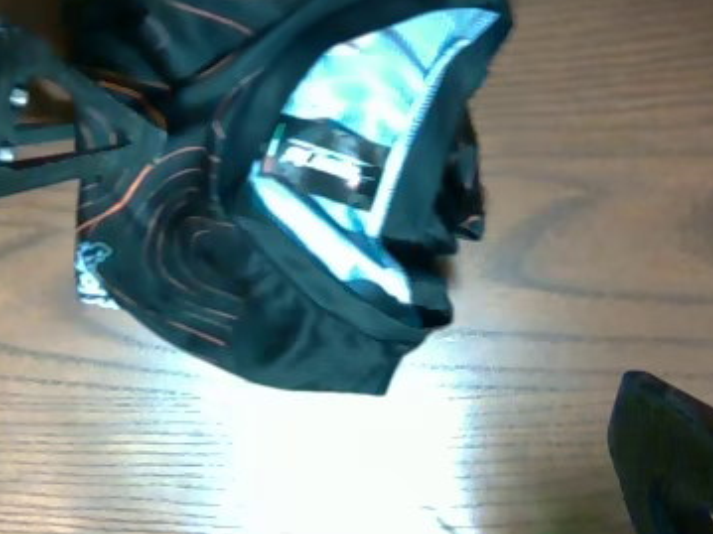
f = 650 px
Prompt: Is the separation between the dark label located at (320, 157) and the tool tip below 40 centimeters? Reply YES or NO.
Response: YES

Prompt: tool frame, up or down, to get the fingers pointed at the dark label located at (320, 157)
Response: down

